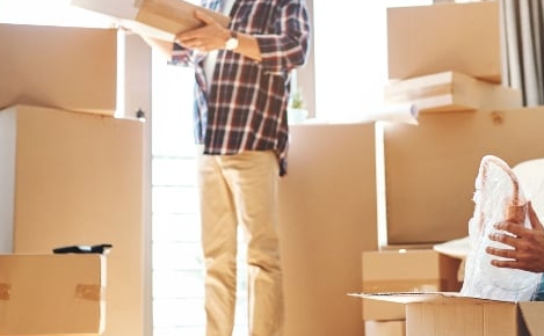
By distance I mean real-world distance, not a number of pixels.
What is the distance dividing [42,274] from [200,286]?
108 cm

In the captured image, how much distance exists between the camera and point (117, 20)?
9.14 feet

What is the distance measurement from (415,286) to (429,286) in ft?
0.17

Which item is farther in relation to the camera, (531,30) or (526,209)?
(531,30)

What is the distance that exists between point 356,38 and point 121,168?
4.39 ft

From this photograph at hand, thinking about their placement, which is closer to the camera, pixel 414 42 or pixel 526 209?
pixel 526 209

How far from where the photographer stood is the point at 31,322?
2.43m

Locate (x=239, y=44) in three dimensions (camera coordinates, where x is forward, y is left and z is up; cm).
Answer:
(285, 10, 37)

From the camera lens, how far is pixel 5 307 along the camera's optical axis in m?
2.42

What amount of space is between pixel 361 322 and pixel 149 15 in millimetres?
1219

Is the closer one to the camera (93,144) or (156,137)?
(93,144)

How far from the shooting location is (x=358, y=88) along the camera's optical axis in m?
3.81

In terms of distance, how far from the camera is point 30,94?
9.23 ft

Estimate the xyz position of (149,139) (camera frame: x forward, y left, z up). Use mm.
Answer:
(3462, 442, 103)

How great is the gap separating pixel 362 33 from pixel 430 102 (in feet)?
2.79

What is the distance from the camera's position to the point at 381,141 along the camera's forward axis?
328 cm

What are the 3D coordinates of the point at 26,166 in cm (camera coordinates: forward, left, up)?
(276, 70, 0)

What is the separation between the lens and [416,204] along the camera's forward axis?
315cm

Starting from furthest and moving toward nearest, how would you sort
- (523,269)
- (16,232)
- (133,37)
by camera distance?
1. (133,37)
2. (16,232)
3. (523,269)

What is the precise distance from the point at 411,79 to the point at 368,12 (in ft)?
2.57

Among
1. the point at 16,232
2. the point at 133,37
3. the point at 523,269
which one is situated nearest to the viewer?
the point at 523,269

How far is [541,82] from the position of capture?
3.74m

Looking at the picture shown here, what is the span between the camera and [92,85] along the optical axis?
2.86 metres
